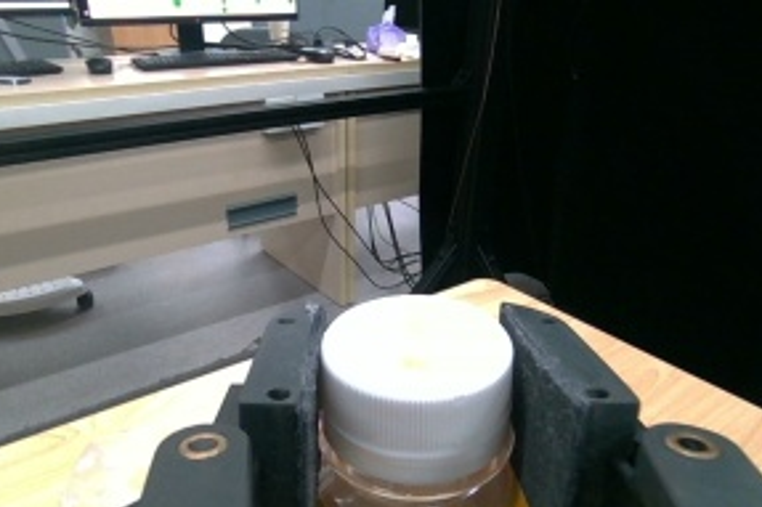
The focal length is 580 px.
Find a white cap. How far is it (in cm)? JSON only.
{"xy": [418, 351], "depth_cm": 9.1}
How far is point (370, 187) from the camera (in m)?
1.762
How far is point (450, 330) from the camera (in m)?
0.096
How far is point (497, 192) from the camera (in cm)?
157.6
